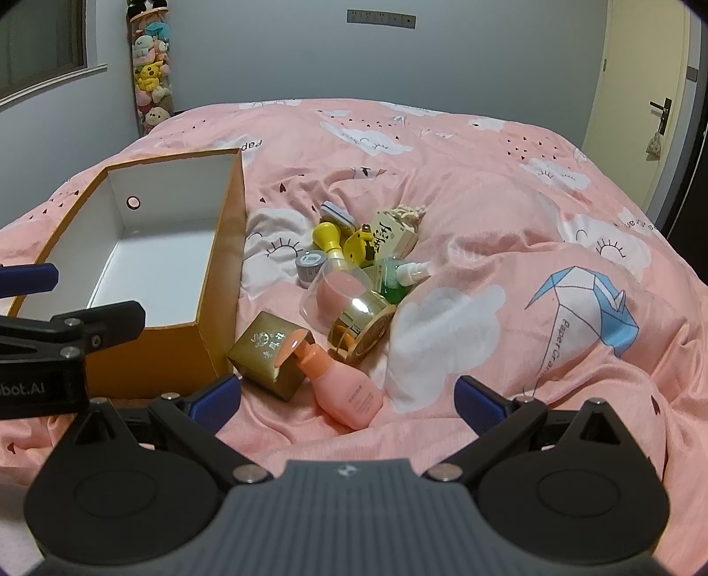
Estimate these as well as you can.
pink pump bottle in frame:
Yes
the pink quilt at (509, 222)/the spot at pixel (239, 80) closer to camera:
The pink quilt at (509, 222)
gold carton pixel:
(270, 350)
